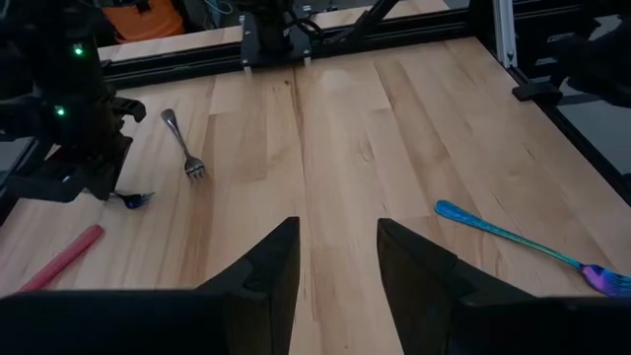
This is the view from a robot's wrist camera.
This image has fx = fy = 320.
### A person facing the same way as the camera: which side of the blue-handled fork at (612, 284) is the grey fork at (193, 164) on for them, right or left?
left

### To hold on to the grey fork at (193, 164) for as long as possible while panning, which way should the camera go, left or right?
left

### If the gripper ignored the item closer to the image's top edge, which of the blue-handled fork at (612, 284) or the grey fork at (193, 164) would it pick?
the blue-handled fork

